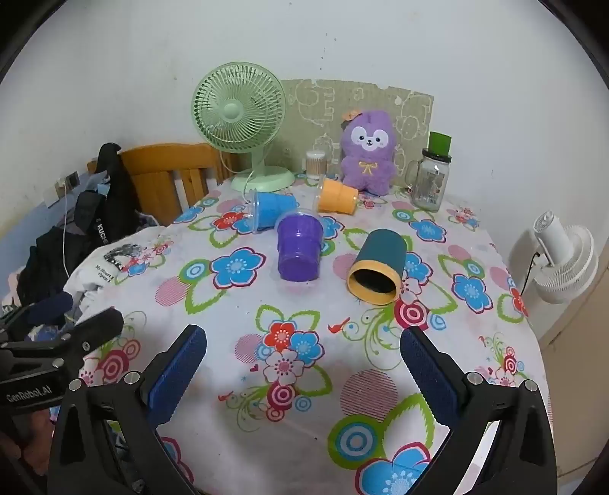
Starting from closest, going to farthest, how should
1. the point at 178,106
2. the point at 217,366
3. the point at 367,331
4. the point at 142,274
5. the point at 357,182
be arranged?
1. the point at 217,366
2. the point at 367,331
3. the point at 142,274
4. the point at 357,182
5. the point at 178,106

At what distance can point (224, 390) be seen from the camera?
203 millimetres

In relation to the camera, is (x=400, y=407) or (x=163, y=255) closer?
(x=400, y=407)

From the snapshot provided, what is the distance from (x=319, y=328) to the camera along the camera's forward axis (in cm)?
26.5

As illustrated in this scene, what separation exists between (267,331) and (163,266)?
8.92 inches

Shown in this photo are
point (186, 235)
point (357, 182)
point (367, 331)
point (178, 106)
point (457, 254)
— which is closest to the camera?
point (367, 331)

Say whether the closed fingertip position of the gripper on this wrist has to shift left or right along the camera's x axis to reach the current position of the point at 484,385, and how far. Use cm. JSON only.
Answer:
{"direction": "right", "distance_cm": 6.3}

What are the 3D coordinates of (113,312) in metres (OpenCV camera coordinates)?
(-0.120, 0.033, 0.111)

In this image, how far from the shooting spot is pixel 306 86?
1.670 ft

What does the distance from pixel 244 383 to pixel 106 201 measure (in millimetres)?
910

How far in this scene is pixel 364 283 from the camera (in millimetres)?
307

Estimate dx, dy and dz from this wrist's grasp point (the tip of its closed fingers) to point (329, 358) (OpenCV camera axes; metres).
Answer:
(0.028, 0.068, 0.106)

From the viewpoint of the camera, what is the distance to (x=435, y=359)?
7.7 cm

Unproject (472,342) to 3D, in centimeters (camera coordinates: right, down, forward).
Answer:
(21.9, 10.6, 23.1)

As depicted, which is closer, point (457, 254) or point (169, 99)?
point (457, 254)

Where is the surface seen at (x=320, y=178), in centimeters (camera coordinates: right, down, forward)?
(3.6, -16.6, 45.2)

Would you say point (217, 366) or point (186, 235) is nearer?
point (217, 366)

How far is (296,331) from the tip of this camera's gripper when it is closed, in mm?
141

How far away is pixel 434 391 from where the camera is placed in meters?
0.071

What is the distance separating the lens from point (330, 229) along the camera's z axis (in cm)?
42.8

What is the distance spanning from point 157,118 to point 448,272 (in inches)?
39.65

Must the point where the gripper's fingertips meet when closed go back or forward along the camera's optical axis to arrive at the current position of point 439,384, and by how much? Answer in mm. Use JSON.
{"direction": "back", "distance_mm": 61}

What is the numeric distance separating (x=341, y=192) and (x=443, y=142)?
26.8 centimetres

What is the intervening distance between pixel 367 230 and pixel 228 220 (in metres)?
0.278

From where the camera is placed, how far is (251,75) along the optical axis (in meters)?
0.357

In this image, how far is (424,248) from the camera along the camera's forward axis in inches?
15.09

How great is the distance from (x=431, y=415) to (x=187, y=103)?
3.121 feet
